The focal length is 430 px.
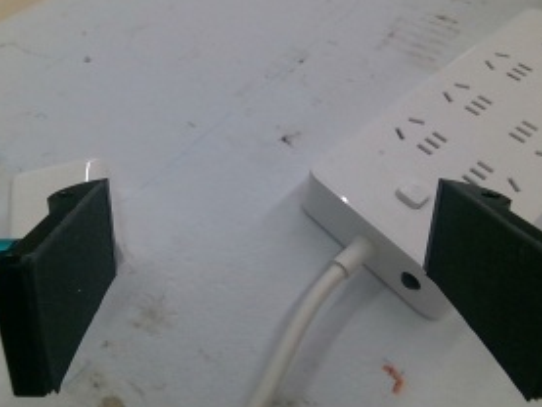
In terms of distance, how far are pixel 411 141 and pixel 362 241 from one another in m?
0.060

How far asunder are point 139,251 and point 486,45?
0.238 metres

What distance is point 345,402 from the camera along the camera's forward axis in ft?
0.552

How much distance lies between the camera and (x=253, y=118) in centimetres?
26.0

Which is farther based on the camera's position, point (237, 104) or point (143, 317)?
point (237, 104)

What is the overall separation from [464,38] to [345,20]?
0.089 m

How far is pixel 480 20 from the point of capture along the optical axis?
0.345 m

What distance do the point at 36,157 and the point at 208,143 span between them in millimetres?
99

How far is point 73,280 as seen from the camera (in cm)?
7.9

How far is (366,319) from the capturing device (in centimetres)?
18.9

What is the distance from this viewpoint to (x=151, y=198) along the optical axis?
219mm

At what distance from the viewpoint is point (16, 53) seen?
28.5cm

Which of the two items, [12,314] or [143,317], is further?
[143,317]

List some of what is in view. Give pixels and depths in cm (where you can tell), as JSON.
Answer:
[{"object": "adapter", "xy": [47, 194]}, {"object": "strip", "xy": [503, 112], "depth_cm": 23.3}]

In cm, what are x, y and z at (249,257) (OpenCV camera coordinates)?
(-1.1, 2.6, 20.3)

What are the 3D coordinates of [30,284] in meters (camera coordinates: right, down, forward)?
(-0.039, 0.013, 0.065)

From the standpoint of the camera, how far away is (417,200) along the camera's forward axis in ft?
0.624

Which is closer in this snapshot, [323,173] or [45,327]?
[45,327]
